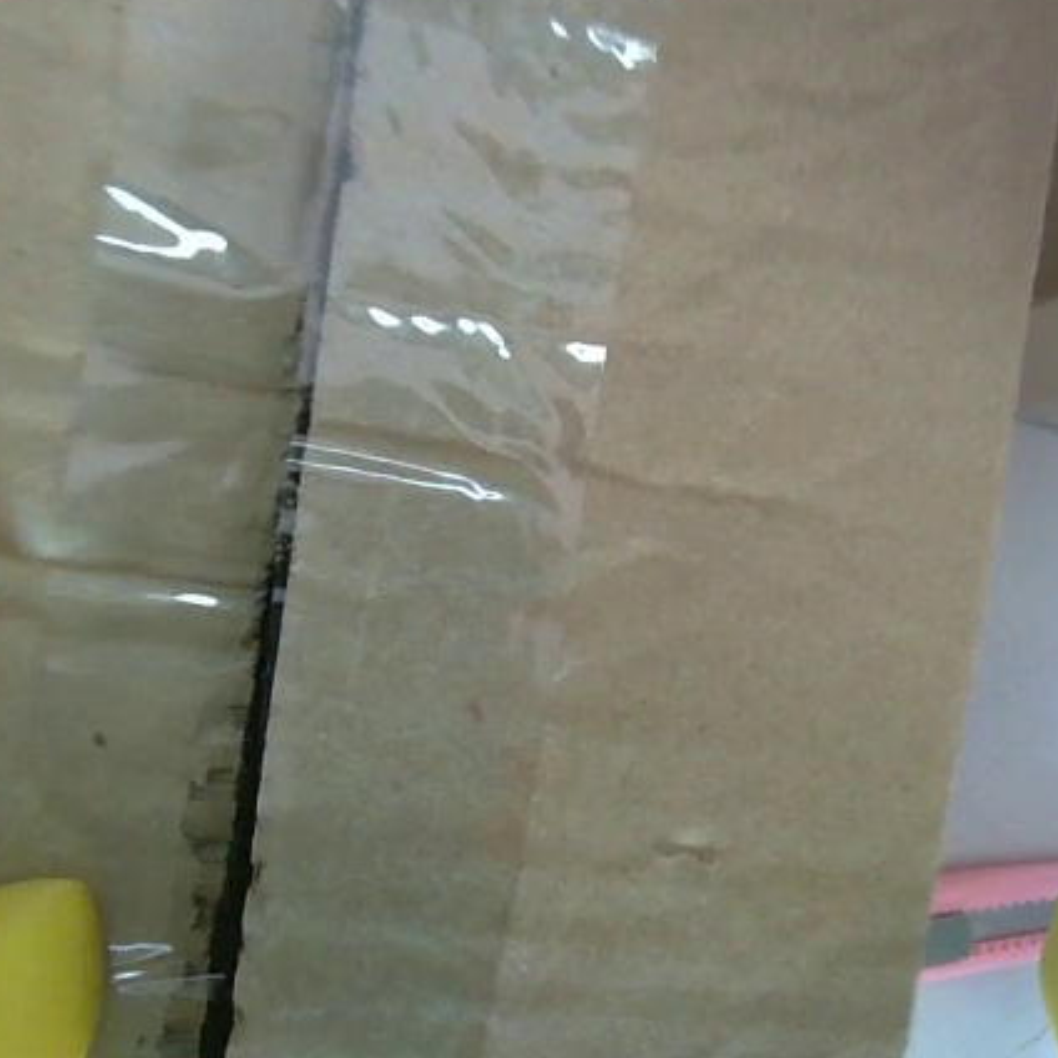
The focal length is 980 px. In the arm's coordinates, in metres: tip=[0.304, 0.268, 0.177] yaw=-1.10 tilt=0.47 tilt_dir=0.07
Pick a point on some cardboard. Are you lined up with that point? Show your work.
Cardboard: pixel (684, 250)
Going straight down, the gripper lands at: (575, 932)
Offset right in the picture ~ 0.010 m
Offset up in the picture ~ 0.064 m
Picture right, in the arm's axes = (cos(yaw), sin(yaw)) = (cos(-1.10), sin(-1.10)) = (0.454, -0.891)
Picture up, in the arm's axes = (-sin(yaw), cos(yaw)) = (0.891, 0.454)
Move = offset right * picture right + offset up * picture up = 0.010 * (0.454, -0.891) + 0.064 * (0.891, 0.454) = (0.062, 0.020) m
Target = tip + move = (0.304, 0.268) + (0.062, 0.020) = (0.366, 0.288) m
Distance to move = sqrt(0.062**2 + 0.020**2) = 0.065 m
Lined up (within 0.02 m)? 0.065 >= 0.02, so no
